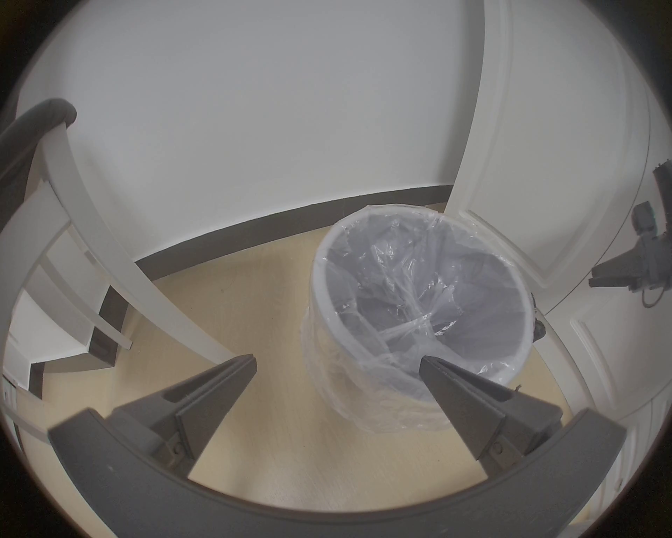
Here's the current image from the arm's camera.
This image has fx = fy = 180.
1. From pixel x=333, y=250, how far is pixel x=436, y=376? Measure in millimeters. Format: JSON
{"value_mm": 140}
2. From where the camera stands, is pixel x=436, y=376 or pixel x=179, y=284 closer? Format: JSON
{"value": "pixel x=436, y=376"}
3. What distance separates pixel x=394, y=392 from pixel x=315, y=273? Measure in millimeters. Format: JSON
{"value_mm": 112}
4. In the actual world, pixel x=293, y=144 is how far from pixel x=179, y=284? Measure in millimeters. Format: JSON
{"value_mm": 520}
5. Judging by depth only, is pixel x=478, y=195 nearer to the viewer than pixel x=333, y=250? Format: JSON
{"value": false}
